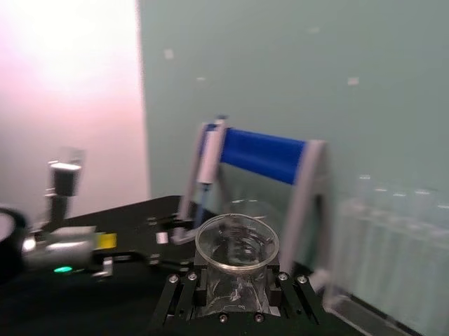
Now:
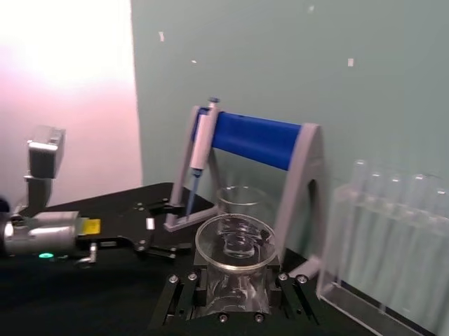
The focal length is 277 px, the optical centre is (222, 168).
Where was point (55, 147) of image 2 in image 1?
[77, 167]
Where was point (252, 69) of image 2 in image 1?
[258, 87]
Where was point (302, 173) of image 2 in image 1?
[308, 188]
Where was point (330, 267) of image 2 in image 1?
[337, 279]
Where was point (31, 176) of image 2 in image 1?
[55, 194]
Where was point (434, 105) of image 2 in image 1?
[434, 122]
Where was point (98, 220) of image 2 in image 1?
[114, 235]
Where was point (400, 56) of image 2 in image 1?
[400, 76]
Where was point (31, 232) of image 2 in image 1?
[50, 247]
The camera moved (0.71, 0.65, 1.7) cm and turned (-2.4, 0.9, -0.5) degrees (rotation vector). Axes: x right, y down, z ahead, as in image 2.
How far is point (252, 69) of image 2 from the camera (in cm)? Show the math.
In image 1: (258, 87)
Lens distortion: small
Corrected for the turn = (258, 87) rotated by (2.4, -0.9, 0.5) degrees = (255, 75)
Disparity in y = 75 - 69 = 6 px, too small to triangulate
Depth by eye ~ 56.5 cm
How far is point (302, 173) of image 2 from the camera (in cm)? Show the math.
In image 1: (308, 188)
Lens distortion: small
Corrected for the turn = (308, 188) rotated by (2.4, -0.9, 0.5) degrees = (303, 177)
Disparity in y = 177 - 173 = 4 px, too small to triangulate
Depth by eye ~ 38.0 cm
